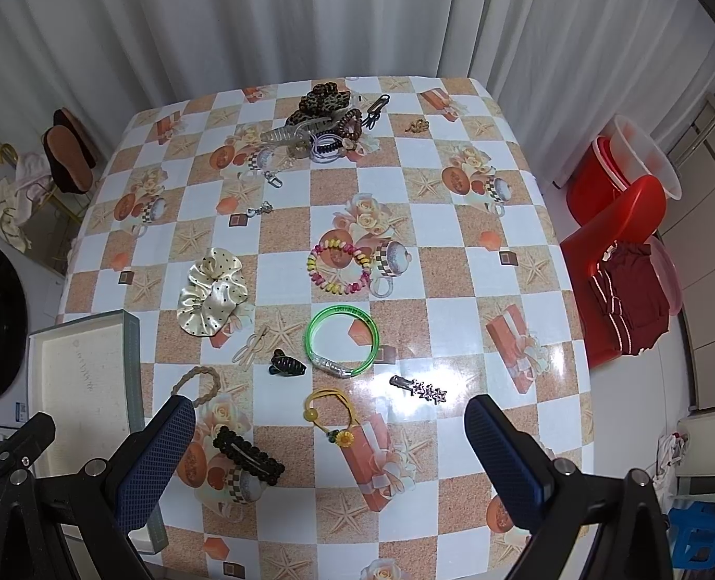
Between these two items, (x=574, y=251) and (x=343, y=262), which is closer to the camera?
(x=343, y=262)

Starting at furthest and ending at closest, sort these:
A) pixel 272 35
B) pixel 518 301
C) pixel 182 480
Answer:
pixel 272 35 → pixel 518 301 → pixel 182 480

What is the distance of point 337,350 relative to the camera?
336 mm

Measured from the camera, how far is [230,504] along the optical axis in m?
0.265

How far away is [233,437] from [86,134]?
99.5 centimetres

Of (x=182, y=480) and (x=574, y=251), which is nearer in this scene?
(x=182, y=480)

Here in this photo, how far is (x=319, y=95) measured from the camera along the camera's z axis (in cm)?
43.0

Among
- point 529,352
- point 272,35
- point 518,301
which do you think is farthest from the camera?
point 272,35

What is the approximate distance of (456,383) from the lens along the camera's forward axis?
32.6 cm

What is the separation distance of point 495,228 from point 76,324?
57.8cm

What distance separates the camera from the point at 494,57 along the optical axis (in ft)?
2.011

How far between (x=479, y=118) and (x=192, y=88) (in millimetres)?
648

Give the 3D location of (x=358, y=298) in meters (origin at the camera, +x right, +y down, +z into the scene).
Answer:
(0.001, 0.009, 0.359)

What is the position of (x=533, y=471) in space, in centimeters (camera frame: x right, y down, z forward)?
(4.8, 4.6, 6.5)

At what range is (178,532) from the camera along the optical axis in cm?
24.3

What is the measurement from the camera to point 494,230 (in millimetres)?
399

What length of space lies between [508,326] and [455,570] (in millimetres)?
294

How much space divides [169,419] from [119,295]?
14.50 inches

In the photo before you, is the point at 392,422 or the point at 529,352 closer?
the point at 392,422

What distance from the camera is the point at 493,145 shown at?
0.457 metres

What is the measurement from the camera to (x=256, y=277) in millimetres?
365

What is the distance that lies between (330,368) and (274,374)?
60 millimetres

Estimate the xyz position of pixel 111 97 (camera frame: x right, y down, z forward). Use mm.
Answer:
(-653, -551, 565)
